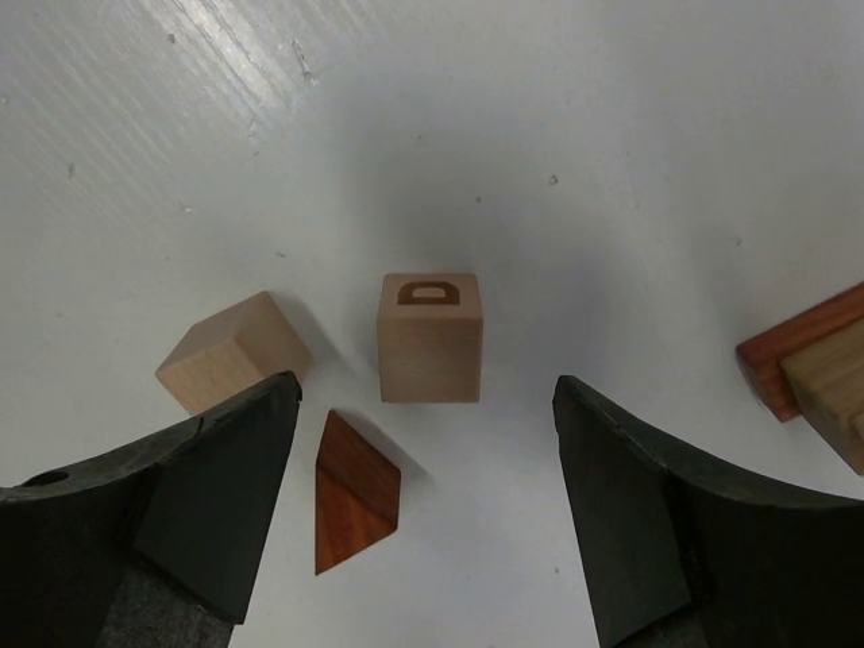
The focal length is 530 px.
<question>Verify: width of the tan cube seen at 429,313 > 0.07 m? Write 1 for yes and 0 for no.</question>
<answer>0</answer>
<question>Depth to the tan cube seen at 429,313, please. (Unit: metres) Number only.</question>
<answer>0.148</answer>
